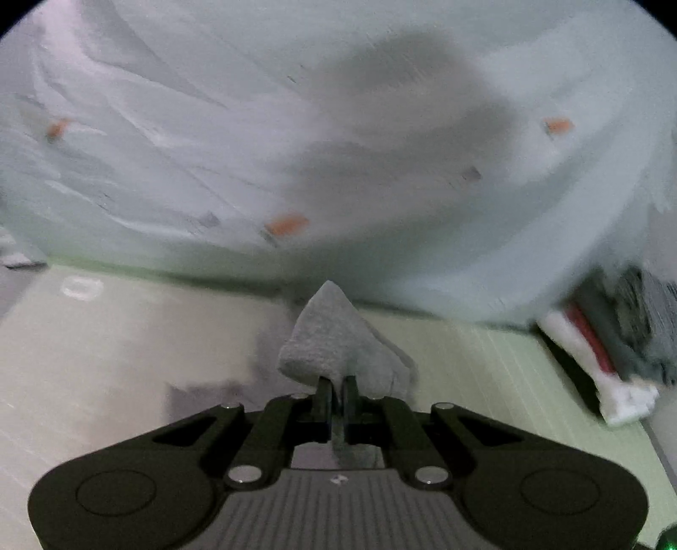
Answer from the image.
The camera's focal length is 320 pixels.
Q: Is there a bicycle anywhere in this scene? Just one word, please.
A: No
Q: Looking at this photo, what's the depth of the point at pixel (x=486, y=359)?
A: approximately 532 mm
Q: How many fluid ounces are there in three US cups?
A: Three US cups make 24 US fluid ounces.
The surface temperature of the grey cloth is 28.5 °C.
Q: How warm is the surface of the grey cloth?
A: 28.5 °C
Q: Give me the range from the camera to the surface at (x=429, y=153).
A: approximately 412 mm
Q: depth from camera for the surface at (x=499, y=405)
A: approximately 441 mm
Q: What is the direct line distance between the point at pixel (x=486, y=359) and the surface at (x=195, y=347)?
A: approximately 491 mm
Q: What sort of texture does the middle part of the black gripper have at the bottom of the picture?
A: It is covered in narrow parallel ridges.
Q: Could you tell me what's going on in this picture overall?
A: A black two-fingered gripper is over a piece of grey cloth that bunches up at its tips, above a pale surface. A whitish sheet with scattered orange marks covers the background, and a pile of folded fabric sits off to the right.
